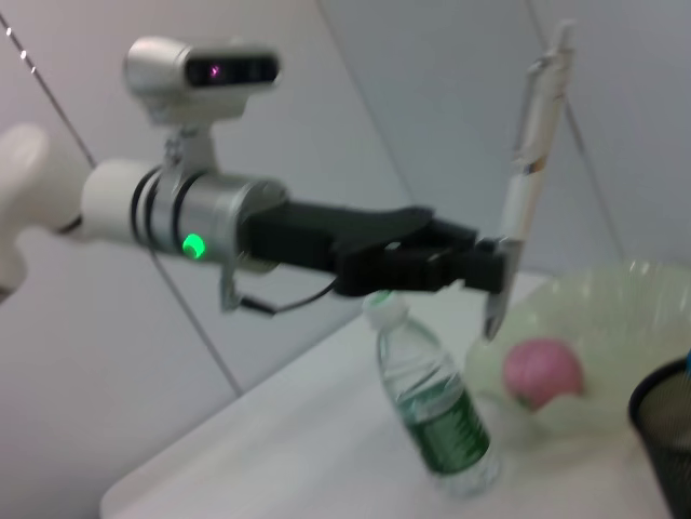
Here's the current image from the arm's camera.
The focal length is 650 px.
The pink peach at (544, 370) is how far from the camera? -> 0.551 m
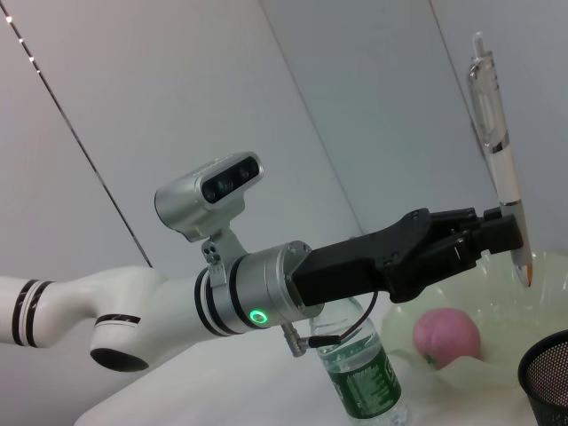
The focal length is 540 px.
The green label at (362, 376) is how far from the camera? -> 0.499 m
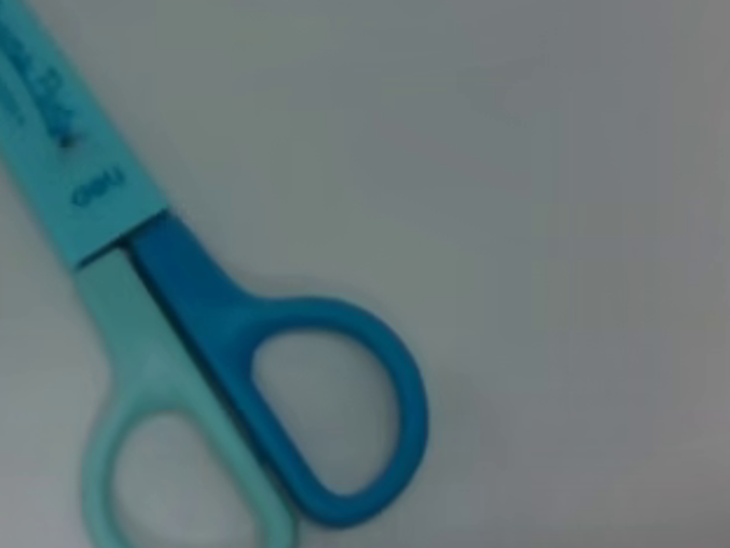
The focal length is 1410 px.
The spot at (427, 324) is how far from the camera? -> 0.219 m
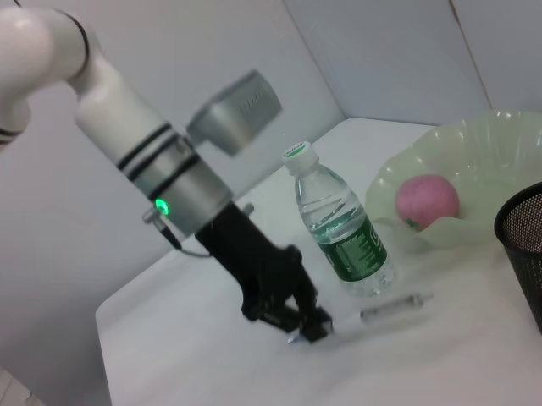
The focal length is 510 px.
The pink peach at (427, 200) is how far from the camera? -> 0.550 m
